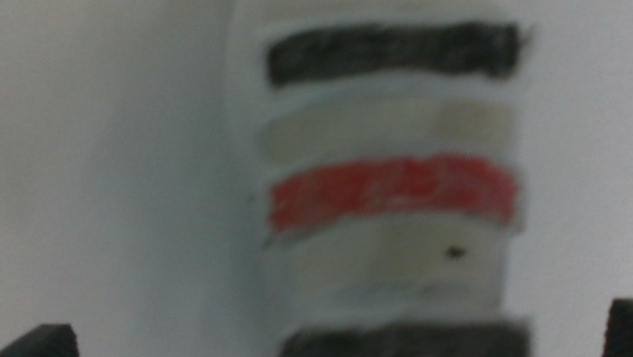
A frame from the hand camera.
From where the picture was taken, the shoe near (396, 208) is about 10.2 cm away.
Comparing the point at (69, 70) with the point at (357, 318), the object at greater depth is the point at (69, 70).
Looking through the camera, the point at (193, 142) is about 14.1 cm away.
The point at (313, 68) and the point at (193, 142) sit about 4.2 cm from each other.
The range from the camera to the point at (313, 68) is 11.0 cm.
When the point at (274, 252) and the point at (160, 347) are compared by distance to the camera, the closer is the point at (274, 252).
